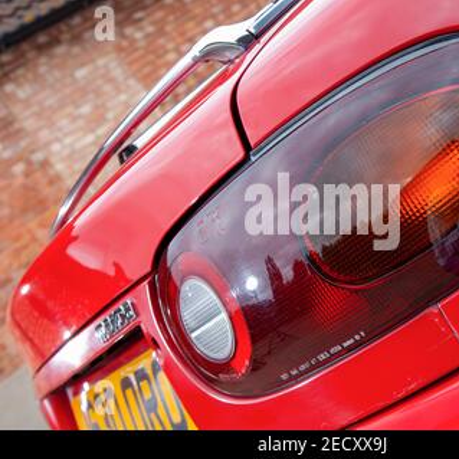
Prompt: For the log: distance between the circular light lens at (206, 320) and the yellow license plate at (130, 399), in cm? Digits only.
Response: 22.0

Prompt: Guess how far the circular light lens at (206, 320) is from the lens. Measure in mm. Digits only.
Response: 1030

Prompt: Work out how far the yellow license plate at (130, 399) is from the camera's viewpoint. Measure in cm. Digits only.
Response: 119.4

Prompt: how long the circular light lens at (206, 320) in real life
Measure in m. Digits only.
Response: 0.088

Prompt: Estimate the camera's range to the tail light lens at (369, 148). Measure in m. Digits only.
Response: 0.926

